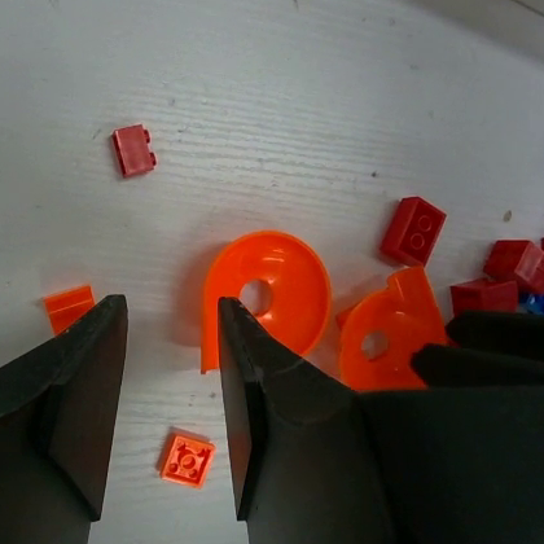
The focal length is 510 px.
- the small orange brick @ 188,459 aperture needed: 1.7 centimeters.
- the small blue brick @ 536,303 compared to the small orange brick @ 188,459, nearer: The small orange brick.
